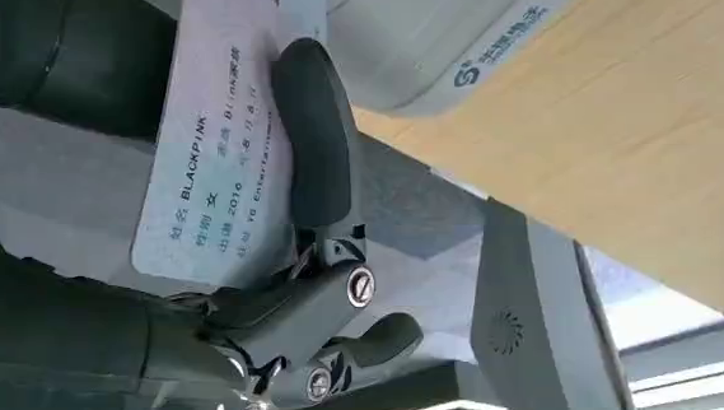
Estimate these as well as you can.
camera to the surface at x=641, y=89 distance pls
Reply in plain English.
That's 237 mm.
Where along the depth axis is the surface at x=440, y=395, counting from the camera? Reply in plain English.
Roughly 3261 mm.
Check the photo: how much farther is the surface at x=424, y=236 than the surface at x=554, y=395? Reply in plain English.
It's 837 mm deeper.
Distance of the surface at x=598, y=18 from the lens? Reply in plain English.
Roughly 202 mm from the viewpoint.
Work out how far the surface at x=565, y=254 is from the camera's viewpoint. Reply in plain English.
I'd estimate 1390 mm.
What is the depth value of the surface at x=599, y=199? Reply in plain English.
I'd say 312 mm.
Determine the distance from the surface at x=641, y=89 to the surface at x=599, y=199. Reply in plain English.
Straight line: 88 mm.
